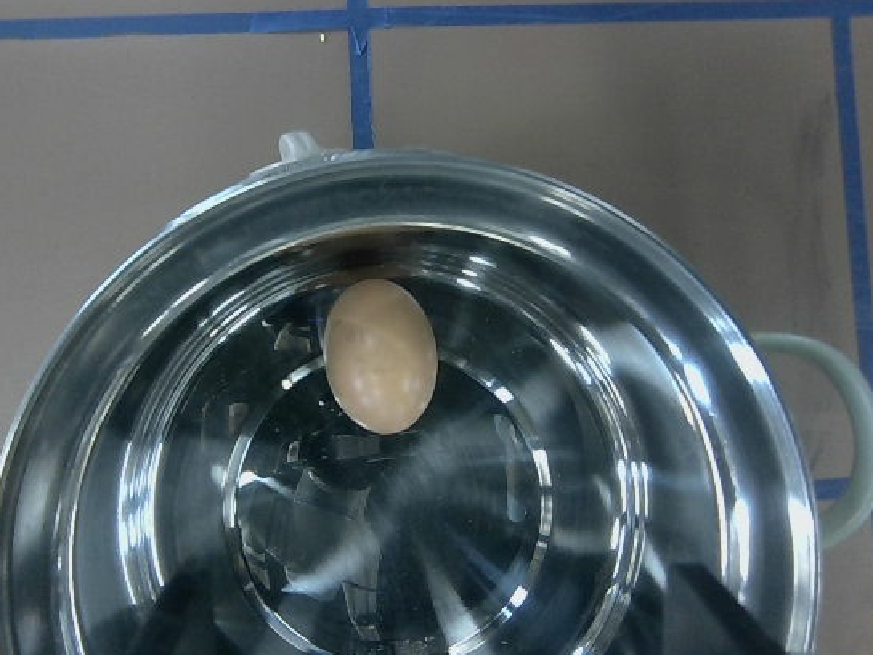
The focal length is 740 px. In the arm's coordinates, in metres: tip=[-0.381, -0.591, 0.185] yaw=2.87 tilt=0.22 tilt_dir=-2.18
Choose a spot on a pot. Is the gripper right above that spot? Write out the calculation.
Pot: at (604, 442)
Going straight down, the gripper lands at: (382, 490)
Offset right in the picture ~ 0.082 m
Offset up in the picture ~ 0.021 m
Picture right, in the arm's axes = (cos(yaw), sin(yaw)) = (cos(2.87), sin(2.87)) = (-0.963, 0.268)
Picture up, in the arm's axes = (-sin(yaw), cos(yaw)) = (-0.268, -0.963)
Move = offset right * picture right + offset up * picture up = 0.082 * (-0.963, 0.268) + 0.021 * (-0.268, -0.963) = (-0.085, 0.002) m
Target = tip + move = (-0.381, -0.591) + (-0.085, 0.002) = (-0.466, -0.589) m
Length of the move = sqrt((-0.085)**2 + 0.002**2) = 0.085 m
Lined up (within 0.02 m)? 0.085 >= 0.02, so no
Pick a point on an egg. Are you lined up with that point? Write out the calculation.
Egg: at (379, 337)
Going straight down, the gripper lands at: (382, 490)
Offset right in the picture ~ -0.004 m
Offset up in the picture ~ 0.061 m
Picture right, in the arm's axes = (cos(yaw), sin(yaw)) = (cos(2.87), sin(2.87)) = (-0.963, 0.268)
Picture up, in the arm's axes = (-sin(yaw), cos(yaw)) = (-0.268, -0.963)
Move = offset right * picture right + offset up * picture up = -0.004 * (-0.963, 0.268) + 0.061 * (-0.268, -0.963) = (-0.012, -0.060) m
Target = tip + move = (-0.381, -0.591) + (-0.012, -0.060) = (-0.393, -0.651) m
Length of the move = sqrt((-0.012)**2 + (-0.060)**2) = 0.061 m
Lined up (within 0.02 m)? 0.061 >= 0.02, so no
